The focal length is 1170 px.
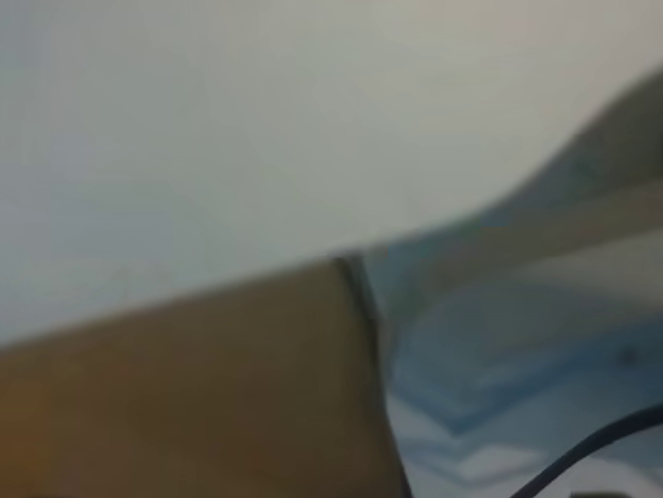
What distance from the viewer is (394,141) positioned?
243mm

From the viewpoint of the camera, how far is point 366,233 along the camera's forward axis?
253 millimetres

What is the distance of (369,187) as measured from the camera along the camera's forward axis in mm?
248

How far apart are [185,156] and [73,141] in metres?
0.023

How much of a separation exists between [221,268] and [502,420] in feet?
0.694

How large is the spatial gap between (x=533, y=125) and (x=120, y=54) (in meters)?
0.085

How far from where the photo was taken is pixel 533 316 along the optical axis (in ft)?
1.380

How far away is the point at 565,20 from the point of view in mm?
232

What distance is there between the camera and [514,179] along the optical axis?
0.814ft

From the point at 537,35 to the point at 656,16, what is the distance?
0.023 meters

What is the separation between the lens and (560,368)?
43.0cm

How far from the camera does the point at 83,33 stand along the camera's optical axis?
0.229 meters

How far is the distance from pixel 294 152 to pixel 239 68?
0.072 feet

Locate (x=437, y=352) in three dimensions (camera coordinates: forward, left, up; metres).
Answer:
(0.425, -0.038, -0.038)

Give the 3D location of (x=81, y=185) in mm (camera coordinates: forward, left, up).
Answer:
(246, 53, 13)

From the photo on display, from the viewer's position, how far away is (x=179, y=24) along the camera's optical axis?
22.8cm

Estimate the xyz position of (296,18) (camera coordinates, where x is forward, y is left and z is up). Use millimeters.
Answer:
(229, 7, 45)

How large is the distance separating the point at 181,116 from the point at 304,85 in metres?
0.026

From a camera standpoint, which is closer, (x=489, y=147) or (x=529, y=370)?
(x=489, y=147)
